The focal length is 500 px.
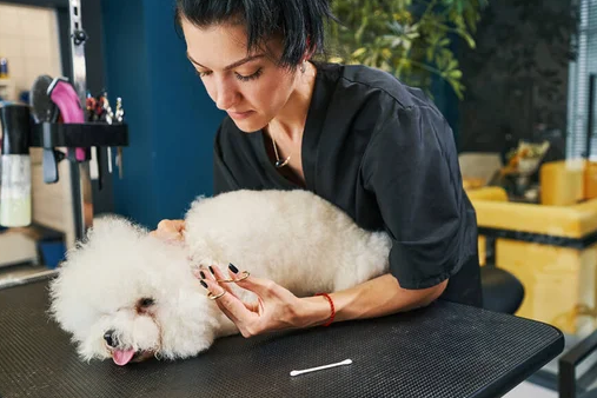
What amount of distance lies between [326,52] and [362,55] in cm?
131

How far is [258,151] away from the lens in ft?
3.65

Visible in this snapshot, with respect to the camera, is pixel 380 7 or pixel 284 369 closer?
pixel 284 369

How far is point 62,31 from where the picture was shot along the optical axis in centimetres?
315

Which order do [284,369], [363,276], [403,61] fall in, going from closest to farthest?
1. [284,369]
2. [363,276]
3. [403,61]

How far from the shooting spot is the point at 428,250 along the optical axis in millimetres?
846

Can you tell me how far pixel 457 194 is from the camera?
3.15 ft

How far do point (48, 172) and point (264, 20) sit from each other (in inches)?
28.0

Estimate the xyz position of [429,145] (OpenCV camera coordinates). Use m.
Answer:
(0.23, -0.09, 0.87)

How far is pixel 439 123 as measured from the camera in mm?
950

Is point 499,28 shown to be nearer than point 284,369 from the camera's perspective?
No

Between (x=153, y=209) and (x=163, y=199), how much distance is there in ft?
0.20

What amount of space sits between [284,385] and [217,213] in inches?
14.1

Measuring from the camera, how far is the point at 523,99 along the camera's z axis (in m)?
2.25

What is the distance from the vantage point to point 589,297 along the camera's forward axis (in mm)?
2188

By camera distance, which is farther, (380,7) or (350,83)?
(380,7)

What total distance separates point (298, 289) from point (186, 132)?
156 cm

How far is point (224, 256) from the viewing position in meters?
0.89

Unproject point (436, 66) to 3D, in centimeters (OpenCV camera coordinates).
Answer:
(68, -66, 246)

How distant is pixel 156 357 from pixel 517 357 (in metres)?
0.55

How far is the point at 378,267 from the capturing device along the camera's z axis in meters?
0.97

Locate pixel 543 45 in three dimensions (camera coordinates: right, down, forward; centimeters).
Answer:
(104, -65, 210)

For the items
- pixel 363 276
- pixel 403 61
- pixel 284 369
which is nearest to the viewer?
pixel 284 369
